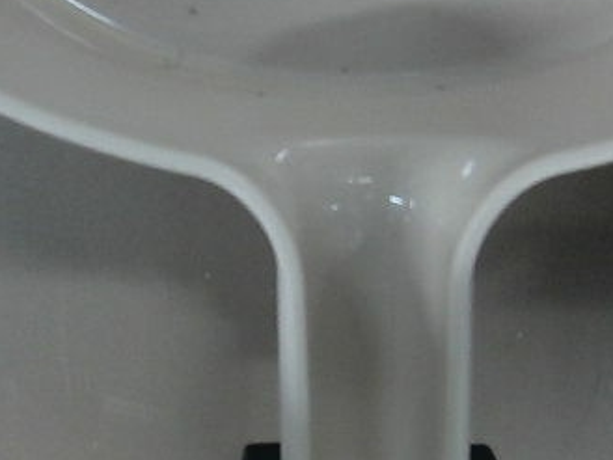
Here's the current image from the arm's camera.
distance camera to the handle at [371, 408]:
17.1 centimetres.
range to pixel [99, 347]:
22.4 centimetres.
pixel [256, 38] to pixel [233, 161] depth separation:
3.9 centimetres.
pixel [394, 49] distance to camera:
20.0 centimetres.
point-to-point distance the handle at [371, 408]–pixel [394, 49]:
8.2 centimetres.
